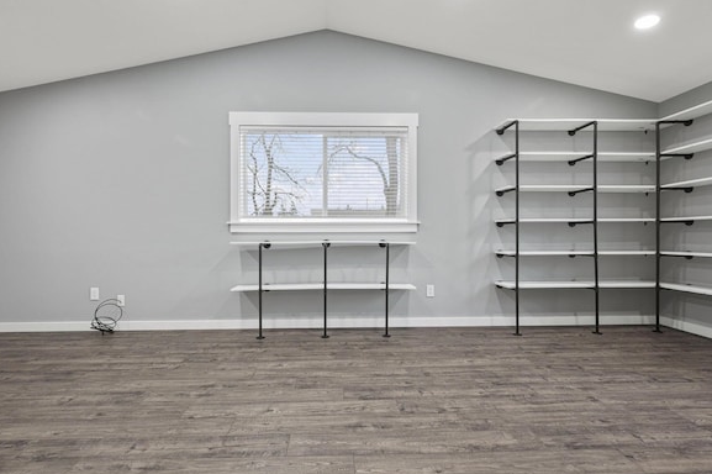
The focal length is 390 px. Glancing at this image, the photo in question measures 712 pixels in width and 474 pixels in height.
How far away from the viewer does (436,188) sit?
4.11m

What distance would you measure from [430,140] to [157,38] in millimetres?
2735

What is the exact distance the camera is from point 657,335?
3.81 m

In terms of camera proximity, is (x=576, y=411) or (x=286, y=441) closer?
(x=286, y=441)

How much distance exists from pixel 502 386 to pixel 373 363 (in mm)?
919

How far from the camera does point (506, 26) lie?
11.3 ft

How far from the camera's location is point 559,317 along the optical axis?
4.17m

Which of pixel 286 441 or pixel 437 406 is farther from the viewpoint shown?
pixel 437 406

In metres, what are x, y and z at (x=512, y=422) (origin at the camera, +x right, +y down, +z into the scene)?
(0.80, 0.95, 2.03)

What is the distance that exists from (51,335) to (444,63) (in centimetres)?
476

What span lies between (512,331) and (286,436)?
9.21 feet

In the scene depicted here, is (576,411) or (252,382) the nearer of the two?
(576,411)

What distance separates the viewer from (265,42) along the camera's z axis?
158 inches

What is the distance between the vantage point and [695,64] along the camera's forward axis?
349 centimetres

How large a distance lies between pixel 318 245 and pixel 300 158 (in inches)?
36.3

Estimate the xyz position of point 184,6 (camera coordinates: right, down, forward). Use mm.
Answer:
(-1389, -1859, 3169)

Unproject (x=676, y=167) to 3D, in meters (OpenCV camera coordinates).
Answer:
(3.24, -0.70, 4.07)

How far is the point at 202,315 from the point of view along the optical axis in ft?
13.0

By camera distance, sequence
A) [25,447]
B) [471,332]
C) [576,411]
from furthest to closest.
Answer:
1. [471,332]
2. [576,411]
3. [25,447]

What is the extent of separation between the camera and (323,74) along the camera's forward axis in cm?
405

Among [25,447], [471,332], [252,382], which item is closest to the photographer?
[25,447]

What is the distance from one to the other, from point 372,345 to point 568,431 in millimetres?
1770

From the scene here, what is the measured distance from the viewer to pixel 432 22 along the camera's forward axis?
3.59 m
